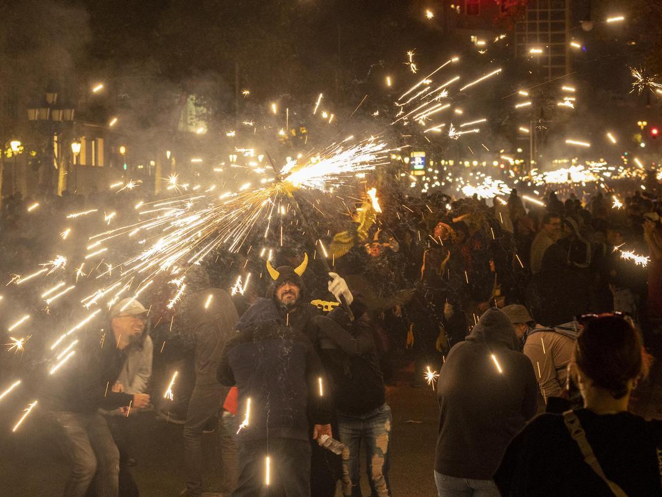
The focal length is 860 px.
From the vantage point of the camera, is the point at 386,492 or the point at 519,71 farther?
the point at 519,71

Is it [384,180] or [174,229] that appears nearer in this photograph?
[174,229]

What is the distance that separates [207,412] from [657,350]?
281 inches

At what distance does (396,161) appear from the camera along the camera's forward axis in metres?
13.4

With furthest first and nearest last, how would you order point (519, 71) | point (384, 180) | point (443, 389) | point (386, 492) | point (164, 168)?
point (164, 168) → point (519, 71) → point (384, 180) → point (386, 492) → point (443, 389)

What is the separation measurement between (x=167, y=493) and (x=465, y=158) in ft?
78.7

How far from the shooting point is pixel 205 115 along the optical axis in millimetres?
28509

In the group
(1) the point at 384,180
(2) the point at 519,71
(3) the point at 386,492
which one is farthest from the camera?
(2) the point at 519,71

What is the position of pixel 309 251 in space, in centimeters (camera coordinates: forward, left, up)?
(951, 23, -4)

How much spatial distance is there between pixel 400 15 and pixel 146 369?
2171 cm

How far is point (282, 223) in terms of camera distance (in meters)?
10.0

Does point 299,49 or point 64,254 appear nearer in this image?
point 64,254

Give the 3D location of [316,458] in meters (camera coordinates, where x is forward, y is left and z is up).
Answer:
(5.50, 0.09, -1.34)

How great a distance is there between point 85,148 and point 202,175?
17.4 metres

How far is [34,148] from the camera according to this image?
111 ft

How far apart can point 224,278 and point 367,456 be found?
3151mm

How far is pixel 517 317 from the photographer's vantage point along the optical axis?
19.2ft

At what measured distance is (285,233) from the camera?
974 centimetres

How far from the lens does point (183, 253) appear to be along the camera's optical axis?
870 cm

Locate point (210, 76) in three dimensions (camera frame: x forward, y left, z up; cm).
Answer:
(2493, 350, 497)

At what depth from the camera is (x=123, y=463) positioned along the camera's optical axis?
6.03m

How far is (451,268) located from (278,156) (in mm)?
4393

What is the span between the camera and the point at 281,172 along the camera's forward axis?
27.3ft
